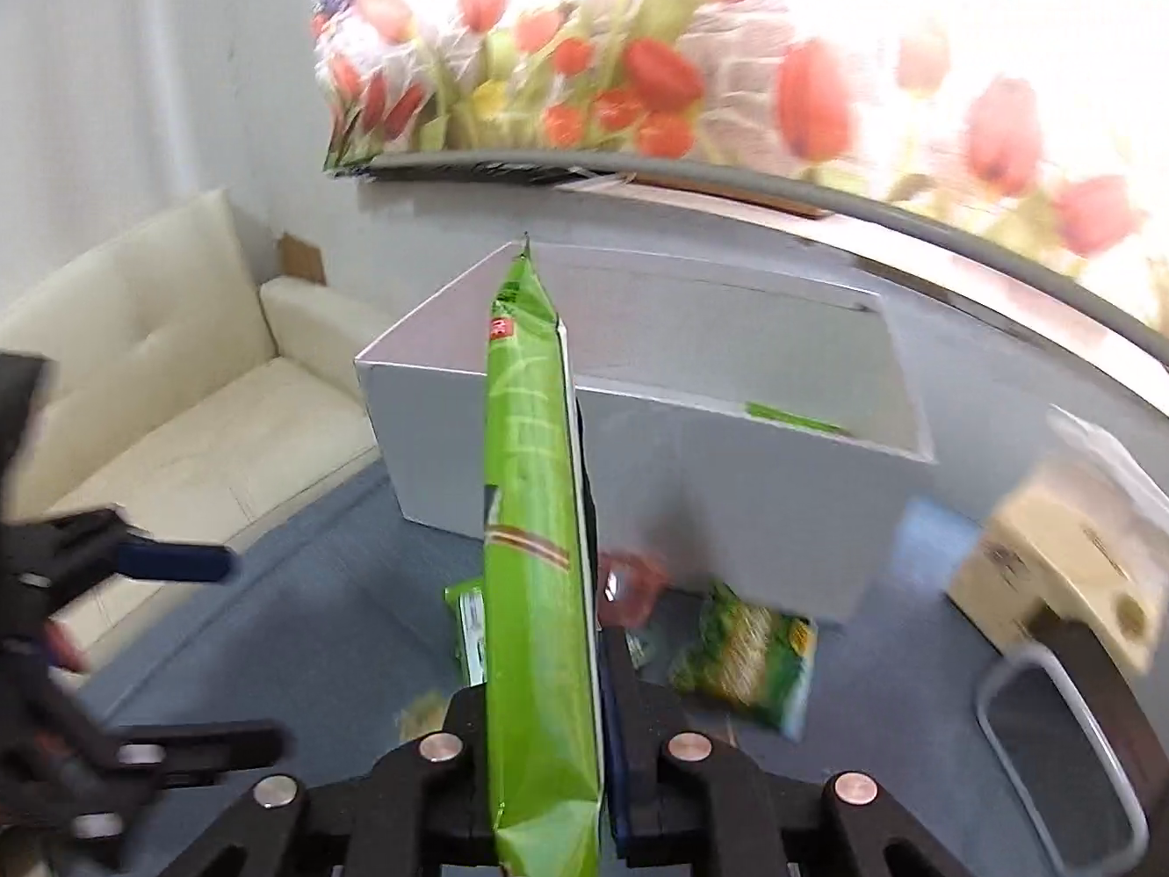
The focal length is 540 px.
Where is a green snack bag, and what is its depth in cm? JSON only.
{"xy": [541, 664], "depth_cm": 7.2}
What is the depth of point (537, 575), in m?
0.080
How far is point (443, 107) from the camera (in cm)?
48.7
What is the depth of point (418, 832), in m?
0.060
